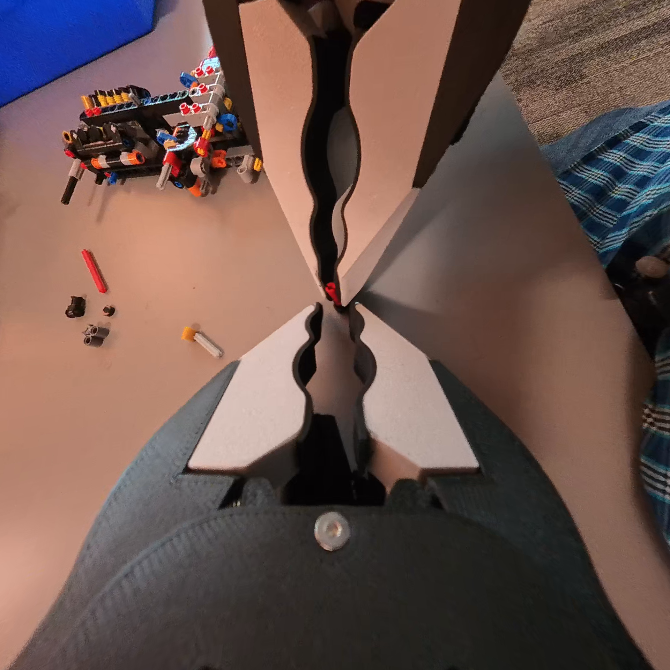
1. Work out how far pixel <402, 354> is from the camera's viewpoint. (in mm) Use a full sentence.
Pixel <402, 354> appears at a camera distance of 97 millimeters.
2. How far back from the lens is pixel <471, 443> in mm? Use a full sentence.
The depth of pixel <471, 443> is 68 millimeters.
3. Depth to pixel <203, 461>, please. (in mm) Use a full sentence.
The photo places pixel <203, 461> at a depth of 64 millimeters.
